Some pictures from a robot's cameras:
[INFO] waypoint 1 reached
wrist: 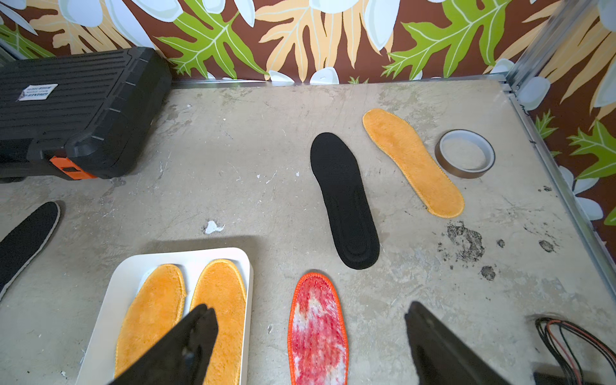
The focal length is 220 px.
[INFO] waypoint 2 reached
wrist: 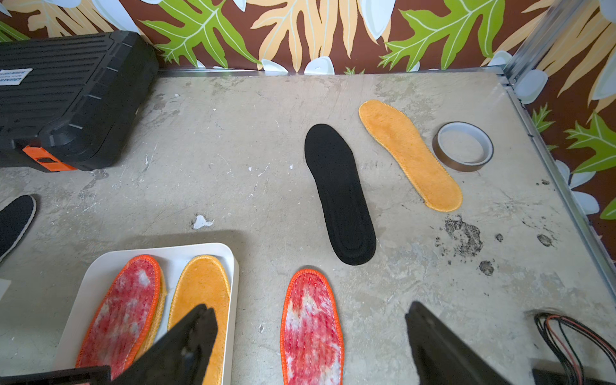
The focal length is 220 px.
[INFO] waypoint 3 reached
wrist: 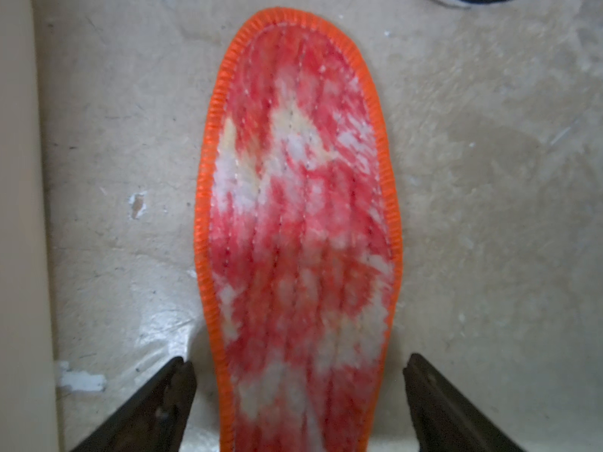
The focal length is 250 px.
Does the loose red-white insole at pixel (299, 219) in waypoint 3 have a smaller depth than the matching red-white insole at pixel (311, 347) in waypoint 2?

yes

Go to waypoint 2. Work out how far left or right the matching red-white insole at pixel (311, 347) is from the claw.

0.2 in to the right

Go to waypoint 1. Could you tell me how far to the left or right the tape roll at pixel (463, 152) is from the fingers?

10.7 in to the right

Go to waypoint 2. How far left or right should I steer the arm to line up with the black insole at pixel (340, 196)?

2.0 in to the right

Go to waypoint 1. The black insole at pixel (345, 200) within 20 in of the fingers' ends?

yes

